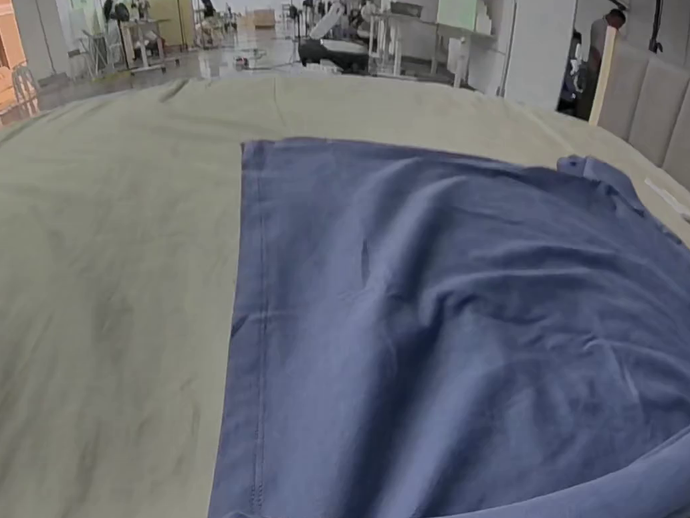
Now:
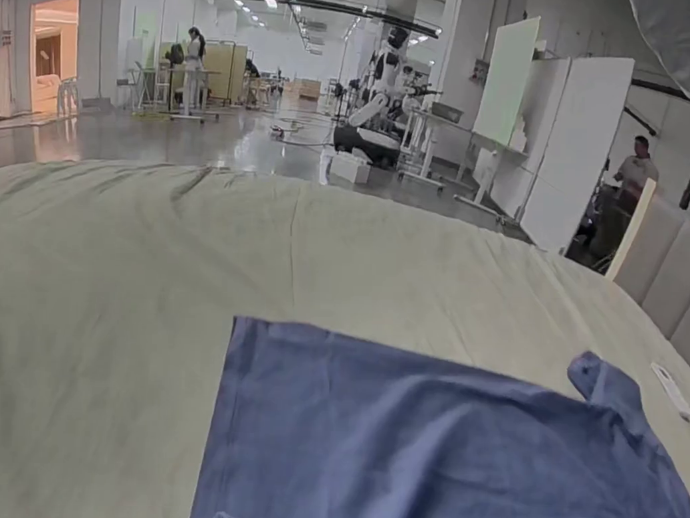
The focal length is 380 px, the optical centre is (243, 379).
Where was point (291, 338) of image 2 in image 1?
[295, 145]
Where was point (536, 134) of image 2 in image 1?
[500, 15]
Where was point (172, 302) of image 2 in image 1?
[185, 149]
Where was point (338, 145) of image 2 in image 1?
[305, 60]
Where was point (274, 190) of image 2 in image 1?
[251, 81]
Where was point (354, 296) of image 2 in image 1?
[344, 126]
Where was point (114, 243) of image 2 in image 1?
[119, 134]
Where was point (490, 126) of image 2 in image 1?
[452, 14]
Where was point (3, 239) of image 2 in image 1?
[14, 162]
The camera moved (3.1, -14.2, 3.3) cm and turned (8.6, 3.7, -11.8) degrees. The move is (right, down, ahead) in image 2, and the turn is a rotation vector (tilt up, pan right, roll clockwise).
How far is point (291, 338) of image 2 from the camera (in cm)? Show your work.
Match in image 1: (295, 145)
Lens distortion: too large to triangulate
Estimated depth ≈ 37.7 cm
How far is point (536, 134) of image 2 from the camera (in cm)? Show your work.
Match in image 1: (500, 15)
Lens distortion: too large to triangulate
Estimated depth ≈ 226.4 cm
